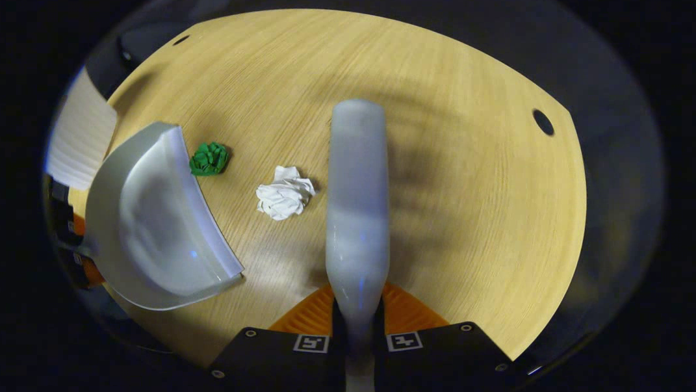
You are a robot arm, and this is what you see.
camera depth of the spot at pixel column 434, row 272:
15.0 centimeters
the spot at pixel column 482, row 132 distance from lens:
18.3 centimeters
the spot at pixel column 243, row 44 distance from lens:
21.0 centimeters
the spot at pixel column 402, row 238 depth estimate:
15.8 centimeters
